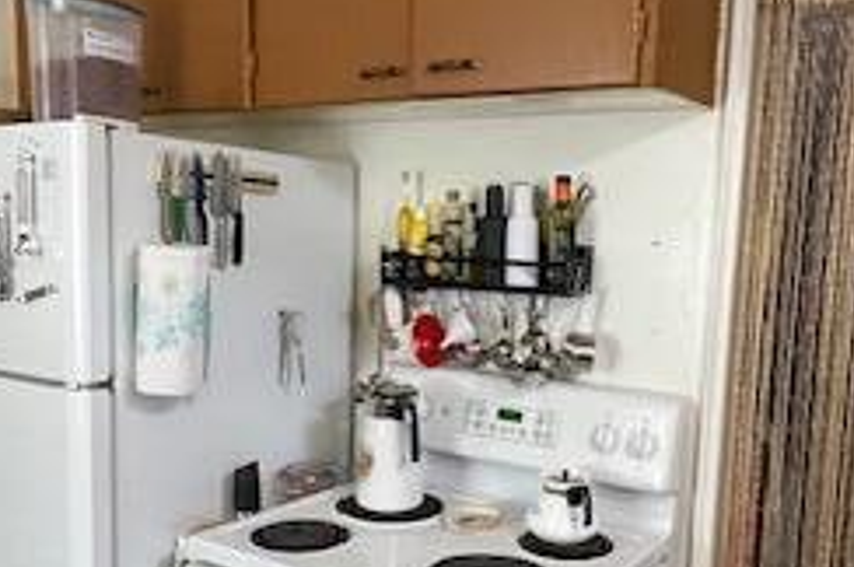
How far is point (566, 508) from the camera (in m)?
1.859
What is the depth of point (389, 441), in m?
2.035
